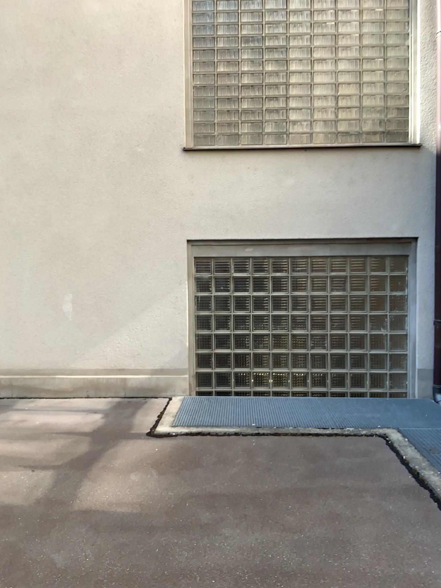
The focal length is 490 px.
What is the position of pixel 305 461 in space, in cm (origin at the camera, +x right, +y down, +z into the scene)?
(60, 121, 351)

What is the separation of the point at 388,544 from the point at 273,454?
1.29 meters

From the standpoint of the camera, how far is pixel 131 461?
3.54m

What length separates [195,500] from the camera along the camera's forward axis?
2945 millimetres

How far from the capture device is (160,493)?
304 centimetres

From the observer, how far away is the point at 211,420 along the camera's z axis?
4.45 metres

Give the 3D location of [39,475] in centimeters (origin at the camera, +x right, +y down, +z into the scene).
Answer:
(-122, 123, 331)

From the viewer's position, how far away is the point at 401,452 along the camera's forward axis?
3.62 meters

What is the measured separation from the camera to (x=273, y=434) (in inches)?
162

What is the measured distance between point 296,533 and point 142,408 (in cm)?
252

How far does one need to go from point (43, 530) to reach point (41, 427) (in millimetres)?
1759

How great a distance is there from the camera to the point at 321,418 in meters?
4.47

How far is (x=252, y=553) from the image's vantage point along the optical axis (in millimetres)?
2389

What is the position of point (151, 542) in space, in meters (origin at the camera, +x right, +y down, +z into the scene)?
(-0.36, 1.27, 2.51)

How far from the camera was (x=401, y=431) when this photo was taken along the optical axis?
406 cm
